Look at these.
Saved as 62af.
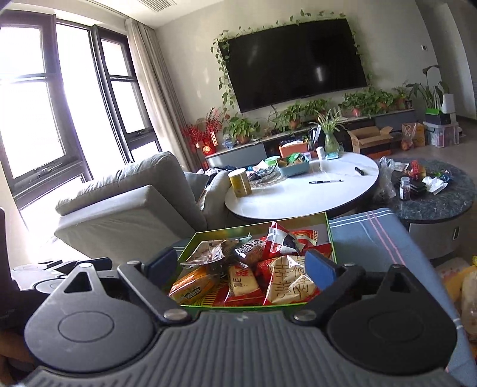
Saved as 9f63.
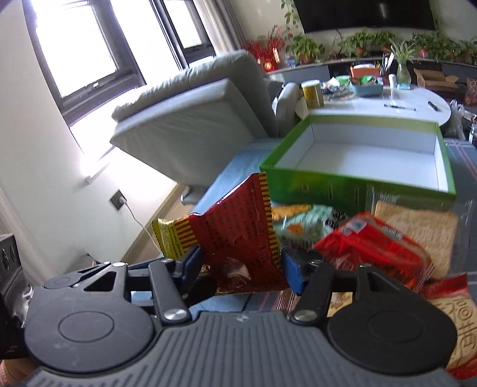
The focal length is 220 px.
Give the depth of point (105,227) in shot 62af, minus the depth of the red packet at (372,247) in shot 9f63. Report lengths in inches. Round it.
18 inches.
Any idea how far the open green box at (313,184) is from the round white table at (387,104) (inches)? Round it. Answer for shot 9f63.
30 inches.
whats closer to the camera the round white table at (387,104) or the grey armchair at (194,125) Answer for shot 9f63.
The grey armchair.
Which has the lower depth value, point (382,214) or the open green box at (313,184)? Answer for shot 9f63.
Point (382,214).
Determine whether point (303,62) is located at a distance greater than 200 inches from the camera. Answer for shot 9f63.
No.
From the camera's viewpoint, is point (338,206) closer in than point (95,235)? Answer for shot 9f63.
Yes.
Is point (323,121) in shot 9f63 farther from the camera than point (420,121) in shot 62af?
No.
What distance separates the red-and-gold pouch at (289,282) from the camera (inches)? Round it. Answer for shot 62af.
11 inches.
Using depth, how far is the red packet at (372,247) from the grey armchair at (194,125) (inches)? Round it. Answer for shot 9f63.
23 inches.
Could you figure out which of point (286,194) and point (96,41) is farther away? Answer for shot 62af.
Point (96,41).
